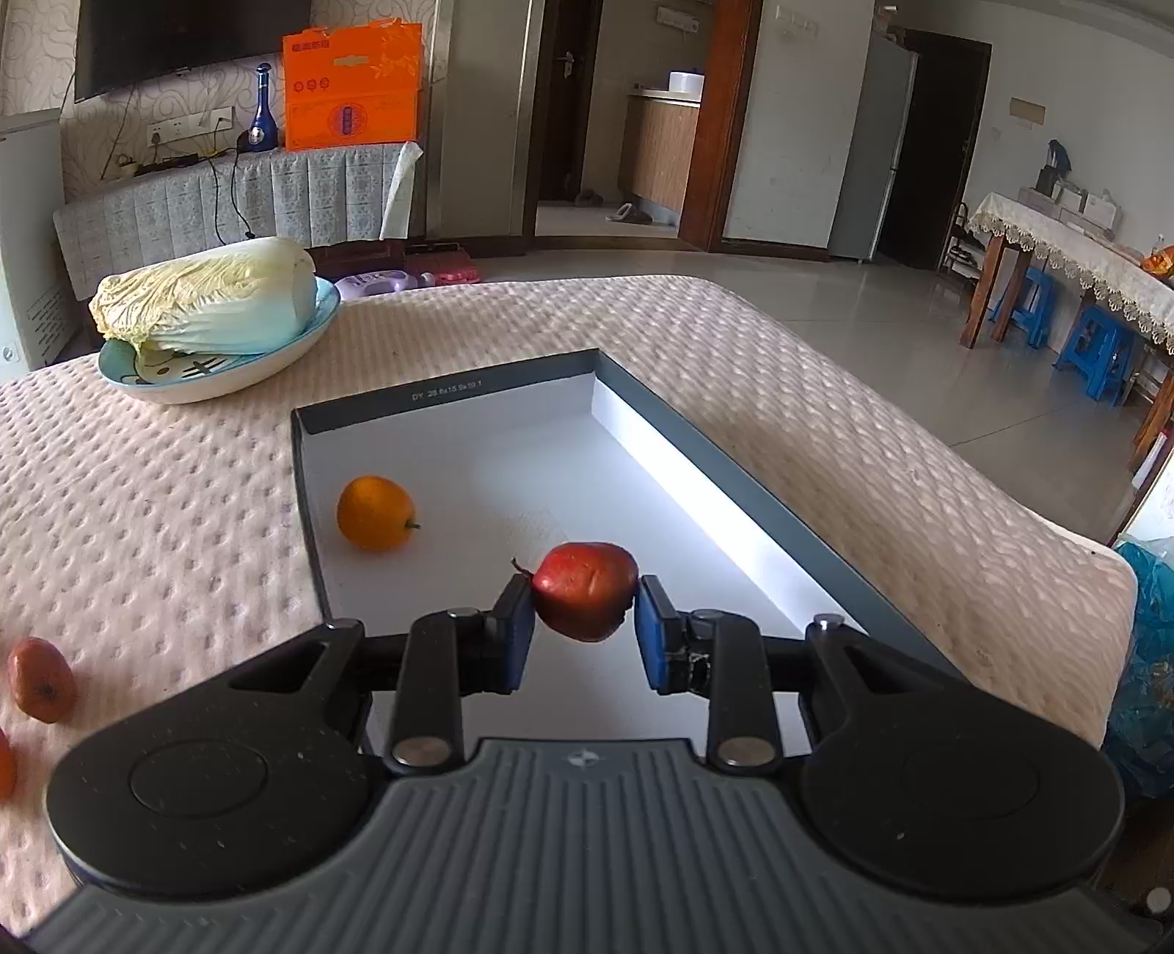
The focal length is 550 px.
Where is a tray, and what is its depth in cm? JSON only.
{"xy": [792, 542], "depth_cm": 20.9}
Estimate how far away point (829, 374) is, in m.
0.42
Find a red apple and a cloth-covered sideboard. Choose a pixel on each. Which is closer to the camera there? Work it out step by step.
Red apple: at (585, 588), depth ≈ 13.0 cm
Cloth-covered sideboard: at (243, 194), depth ≈ 122.4 cm
Depths: 13.0 < 122.4
Answer: red apple
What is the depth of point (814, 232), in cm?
276.4
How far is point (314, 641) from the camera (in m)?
0.08
